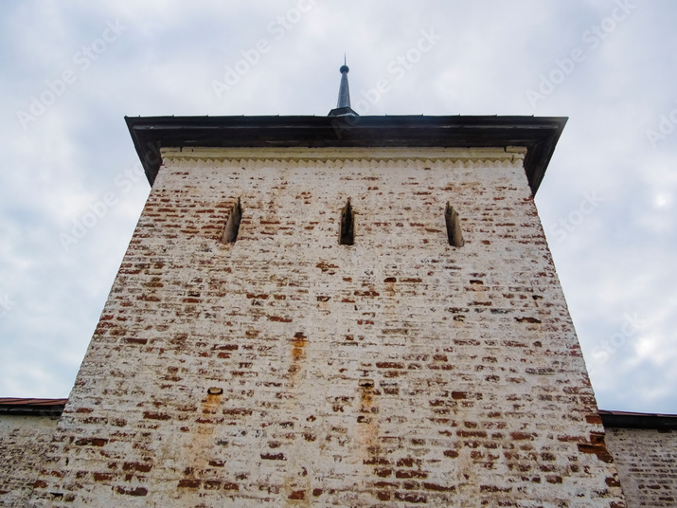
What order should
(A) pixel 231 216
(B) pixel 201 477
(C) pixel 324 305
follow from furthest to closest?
(A) pixel 231 216 > (C) pixel 324 305 > (B) pixel 201 477

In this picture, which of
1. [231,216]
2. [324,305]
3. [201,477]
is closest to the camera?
[201,477]

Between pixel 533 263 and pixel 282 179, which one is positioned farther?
pixel 282 179

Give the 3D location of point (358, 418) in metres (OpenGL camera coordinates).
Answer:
(0.19, -1.56, -4.74)

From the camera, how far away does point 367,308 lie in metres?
5.52

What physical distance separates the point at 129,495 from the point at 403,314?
10.4 ft

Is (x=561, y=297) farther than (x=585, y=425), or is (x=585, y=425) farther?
(x=561, y=297)

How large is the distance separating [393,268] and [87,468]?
372cm

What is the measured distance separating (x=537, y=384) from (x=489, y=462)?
970 millimetres

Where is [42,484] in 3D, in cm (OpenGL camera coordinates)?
(-265, -205, -437)

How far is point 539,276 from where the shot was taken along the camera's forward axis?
5819mm

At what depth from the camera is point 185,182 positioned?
7.00 meters

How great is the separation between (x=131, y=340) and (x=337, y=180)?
345 cm

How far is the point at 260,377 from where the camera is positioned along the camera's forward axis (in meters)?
5.03

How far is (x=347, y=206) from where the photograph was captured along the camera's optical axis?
666 cm

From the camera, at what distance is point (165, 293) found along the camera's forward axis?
5662mm

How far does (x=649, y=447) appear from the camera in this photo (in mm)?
8443

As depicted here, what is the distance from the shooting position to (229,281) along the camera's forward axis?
5.78 m

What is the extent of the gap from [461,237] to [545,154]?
2.50 metres

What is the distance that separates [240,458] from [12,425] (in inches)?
251

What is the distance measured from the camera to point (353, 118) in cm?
719

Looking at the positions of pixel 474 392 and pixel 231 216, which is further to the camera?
pixel 231 216

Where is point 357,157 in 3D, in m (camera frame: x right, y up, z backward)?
(0.28, 1.44, -7.26)
